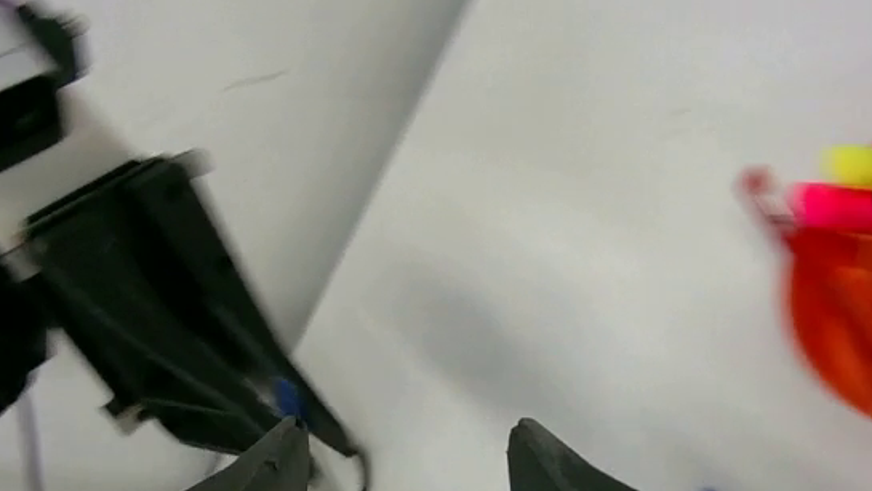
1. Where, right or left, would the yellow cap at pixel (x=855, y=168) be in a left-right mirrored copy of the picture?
left
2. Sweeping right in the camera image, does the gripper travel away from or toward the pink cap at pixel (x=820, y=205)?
toward
